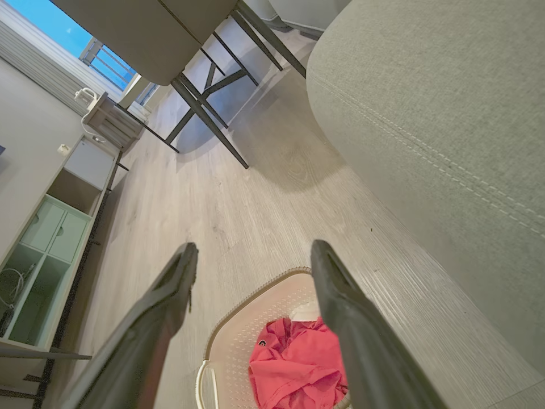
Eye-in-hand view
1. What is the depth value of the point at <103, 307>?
138.9 cm or so.
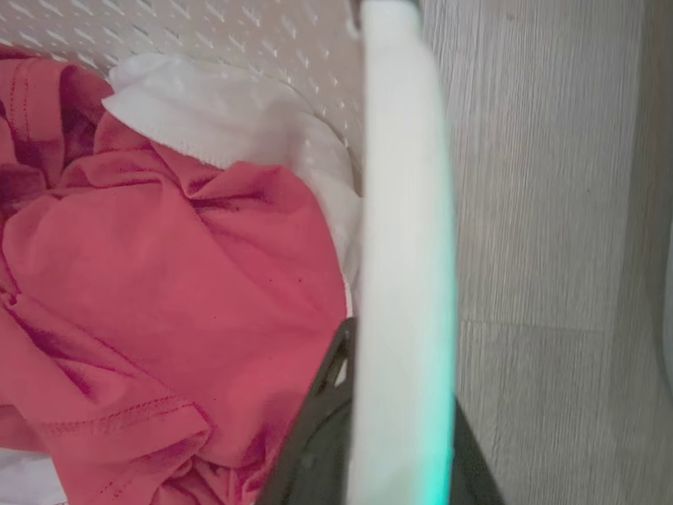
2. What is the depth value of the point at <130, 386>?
15.8 cm or so.
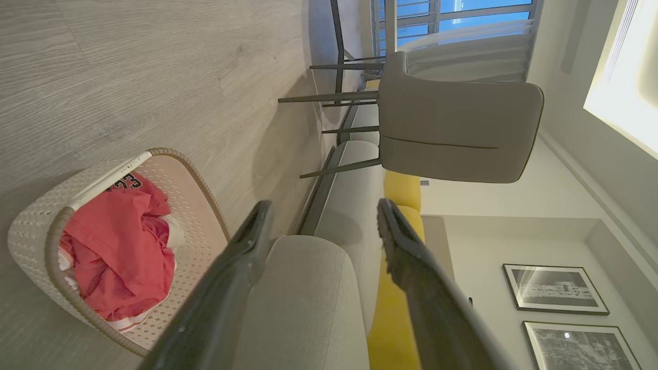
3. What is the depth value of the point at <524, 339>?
198.8 cm or so.
